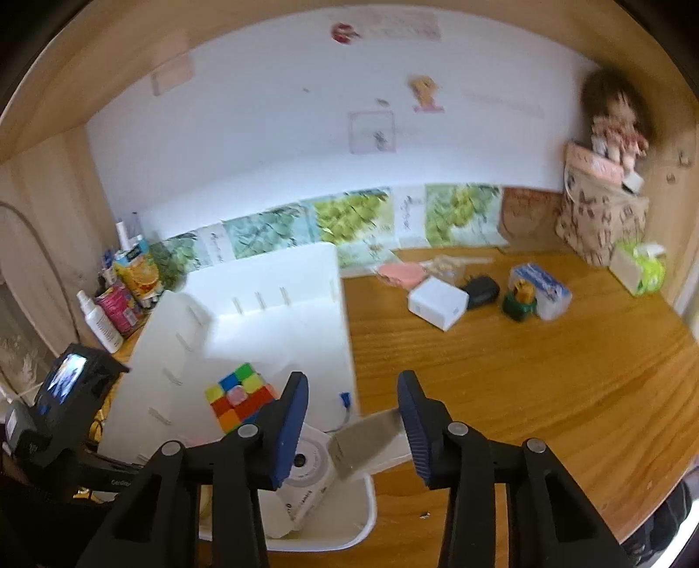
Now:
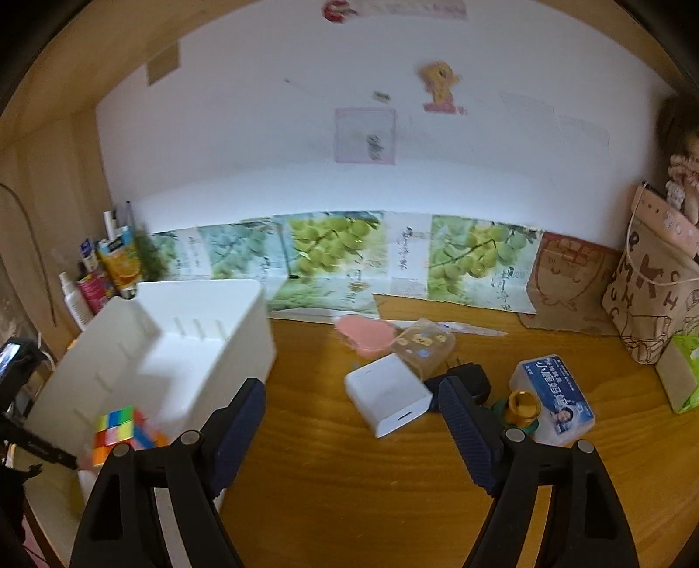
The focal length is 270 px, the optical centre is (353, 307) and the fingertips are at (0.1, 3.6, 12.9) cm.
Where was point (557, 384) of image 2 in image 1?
[539, 276]
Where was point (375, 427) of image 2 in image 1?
[442, 322]
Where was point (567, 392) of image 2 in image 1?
[547, 279]
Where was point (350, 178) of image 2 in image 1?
[363, 165]
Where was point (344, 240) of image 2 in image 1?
[360, 213]
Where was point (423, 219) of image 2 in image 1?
[419, 189]
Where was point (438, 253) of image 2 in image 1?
[431, 213]
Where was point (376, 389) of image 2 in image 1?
[434, 297]
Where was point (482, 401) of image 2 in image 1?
[496, 296]
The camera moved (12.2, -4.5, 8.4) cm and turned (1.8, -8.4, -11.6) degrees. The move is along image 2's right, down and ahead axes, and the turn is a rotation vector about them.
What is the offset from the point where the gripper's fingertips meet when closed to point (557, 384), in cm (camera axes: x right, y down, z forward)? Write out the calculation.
Match in image 1: (539, 276)
Lens distortion: too large to triangulate
Depth by eye ≈ 18.6 cm
Right of the camera ≈ 18.5 cm
Down from the camera ≈ 7.0 cm
Offset = (right, down, depth) - fingertips = (18.5, 7.0, 18.6) - (0.1, 3.6, 12.9) = (18.4, 3.4, 5.7) cm
If I closed now, would that point be between the fingertips? no
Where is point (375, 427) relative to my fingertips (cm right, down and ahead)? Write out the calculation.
Match in image 1: (442, 322)
Lens distortion: small
Without the rotation = (442, 322) rotated by (-1.8, 8.4, 11.6) degrees = (482, 355)
Disparity in x = 482 - 375 = 107 px
Pixels from centre = 482 - 353 = 129 px
Depth = (focal length · move right - pixels from centre · move ahead) / disparity = (270 · 12.2 - 129 · 8.4) / 107 = (3294 - 1083.6) / 107 = 2210.4 / 107 = 20.7 cm
Right of the camera ≈ 1.8 cm
Down from the camera ≈ 9.9 cm
Offset = (right, down, depth) - fingertips = (1.8, 9.9, 20.7) - (0.1, 3.6, 12.9) = (1.7, 6.3, 7.8) cm
If I closed now, would that point be between the fingertips? no
